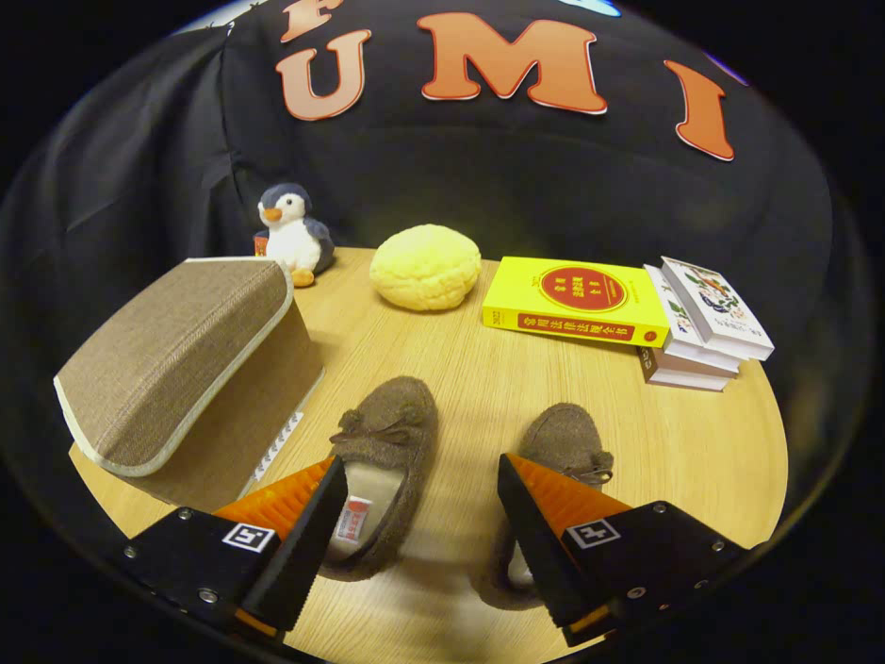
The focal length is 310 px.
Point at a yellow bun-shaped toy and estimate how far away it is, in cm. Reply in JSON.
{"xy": [425, 267], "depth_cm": 42.6}
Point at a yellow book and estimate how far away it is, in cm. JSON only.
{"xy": [575, 301], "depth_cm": 39.3}
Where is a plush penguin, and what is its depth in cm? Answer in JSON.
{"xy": [292, 232], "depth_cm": 52.0}
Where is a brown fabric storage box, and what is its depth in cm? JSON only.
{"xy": [188, 372], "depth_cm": 17.9}
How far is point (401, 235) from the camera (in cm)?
45.4
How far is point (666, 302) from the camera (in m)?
0.361
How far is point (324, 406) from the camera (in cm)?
34.9
